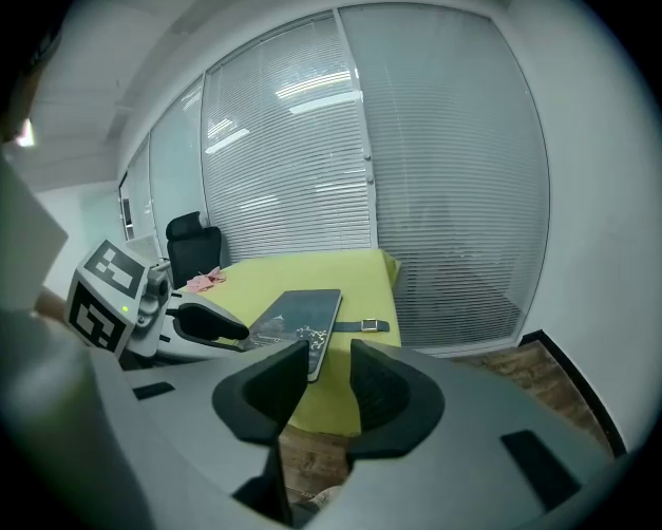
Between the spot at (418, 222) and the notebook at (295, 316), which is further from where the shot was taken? The spot at (418, 222) is further.
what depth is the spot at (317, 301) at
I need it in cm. Around 31.3 centimetres.
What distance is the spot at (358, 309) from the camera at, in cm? 28.8 centimetres, roughly.
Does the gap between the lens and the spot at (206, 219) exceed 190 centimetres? No
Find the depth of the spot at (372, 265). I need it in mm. Roughly 512 millimetres.
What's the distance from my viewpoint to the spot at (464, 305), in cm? That's 71.4 centimetres.
